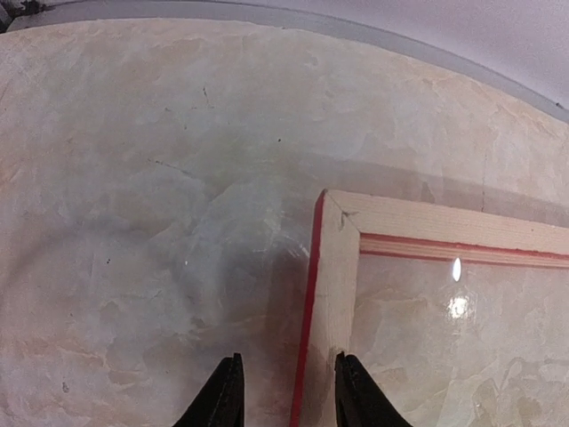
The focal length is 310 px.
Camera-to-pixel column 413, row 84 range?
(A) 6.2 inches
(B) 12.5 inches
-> A
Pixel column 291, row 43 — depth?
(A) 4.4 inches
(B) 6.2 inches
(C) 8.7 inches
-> B
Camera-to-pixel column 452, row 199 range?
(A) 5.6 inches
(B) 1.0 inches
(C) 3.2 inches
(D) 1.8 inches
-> A
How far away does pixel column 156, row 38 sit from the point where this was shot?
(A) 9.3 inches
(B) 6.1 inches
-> B
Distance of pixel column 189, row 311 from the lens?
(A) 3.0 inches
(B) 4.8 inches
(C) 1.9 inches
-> B
